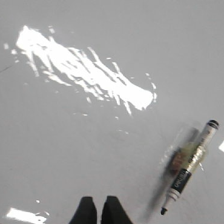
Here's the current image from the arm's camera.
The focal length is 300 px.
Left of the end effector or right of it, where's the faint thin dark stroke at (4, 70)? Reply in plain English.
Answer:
The faint thin dark stroke at (4, 70) is positioned to the gripper's left.
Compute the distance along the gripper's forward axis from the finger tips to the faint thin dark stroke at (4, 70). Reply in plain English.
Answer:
To be level with the faint thin dark stroke at (4, 70), the gripper must still advance 170 millimeters.
